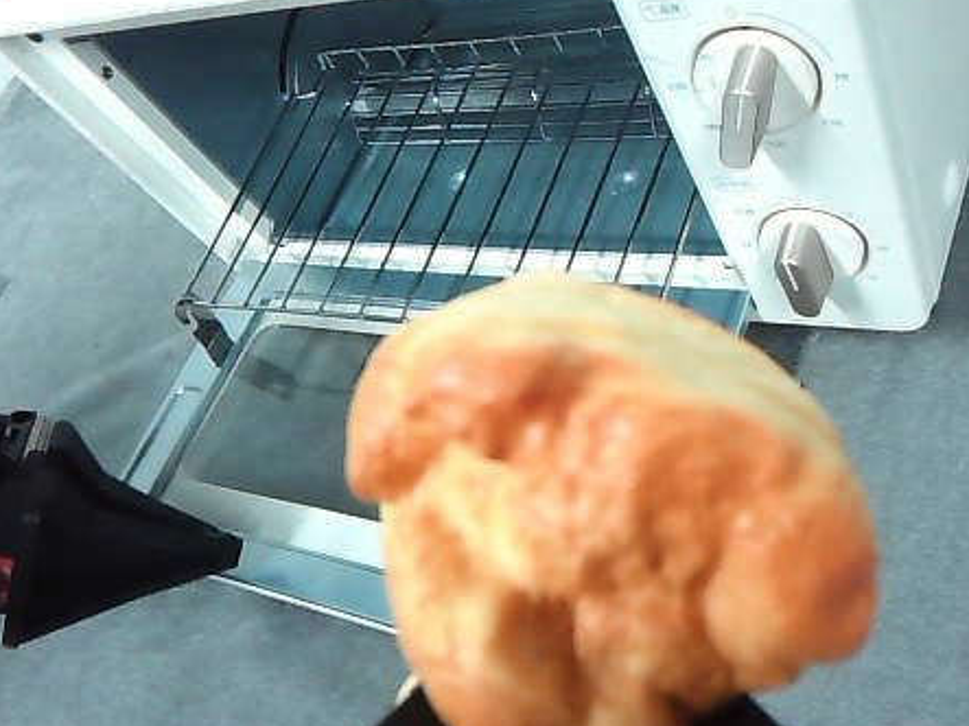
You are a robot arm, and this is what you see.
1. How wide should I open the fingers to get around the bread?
It measures about 0.045 meters.
